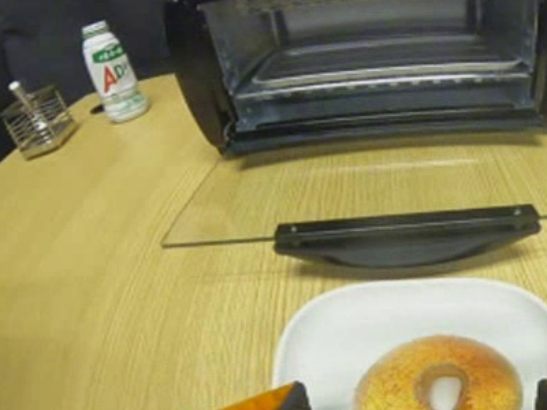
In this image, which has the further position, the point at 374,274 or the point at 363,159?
the point at 363,159

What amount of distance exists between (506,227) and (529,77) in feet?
0.693

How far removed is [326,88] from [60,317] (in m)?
0.318

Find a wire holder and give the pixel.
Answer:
[37,119]

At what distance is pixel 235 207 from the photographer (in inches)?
15.36

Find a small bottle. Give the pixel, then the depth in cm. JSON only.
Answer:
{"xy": [114, 71], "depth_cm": 63.3}

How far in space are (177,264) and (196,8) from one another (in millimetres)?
236

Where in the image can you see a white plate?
[357,324]

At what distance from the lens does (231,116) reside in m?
0.418

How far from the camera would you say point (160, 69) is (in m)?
1.054

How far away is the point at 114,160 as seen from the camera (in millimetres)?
558

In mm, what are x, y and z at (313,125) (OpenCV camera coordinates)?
(34, -84, 407)

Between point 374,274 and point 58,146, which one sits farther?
point 58,146

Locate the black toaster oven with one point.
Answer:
[391,58]

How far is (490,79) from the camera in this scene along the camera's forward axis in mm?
355

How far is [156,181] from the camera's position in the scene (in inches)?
18.64

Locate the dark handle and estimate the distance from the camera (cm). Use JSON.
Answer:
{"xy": [406, 231], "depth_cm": 24.2}

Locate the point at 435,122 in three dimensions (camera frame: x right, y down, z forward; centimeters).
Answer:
(14.0, -8.7, 37.5)

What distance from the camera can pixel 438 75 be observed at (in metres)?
0.367

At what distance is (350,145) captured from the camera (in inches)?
16.46

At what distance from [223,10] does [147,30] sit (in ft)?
2.323

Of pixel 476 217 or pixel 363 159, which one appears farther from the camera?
pixel 363 159

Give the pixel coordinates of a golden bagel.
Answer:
[438,397]
